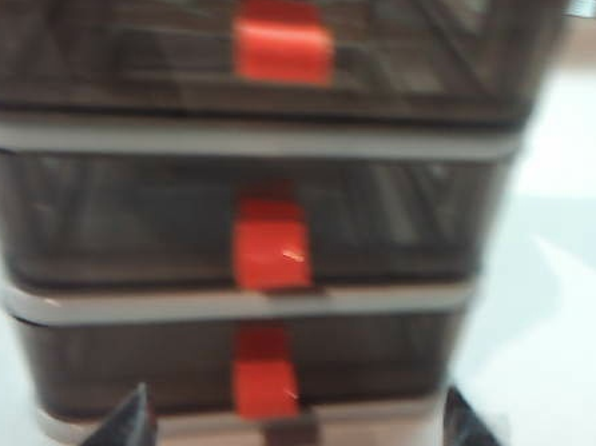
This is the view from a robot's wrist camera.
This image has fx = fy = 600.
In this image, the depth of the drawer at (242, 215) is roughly 14.0cm.
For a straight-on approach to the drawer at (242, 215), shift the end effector 1.8cm to the left and 0.2cm up.
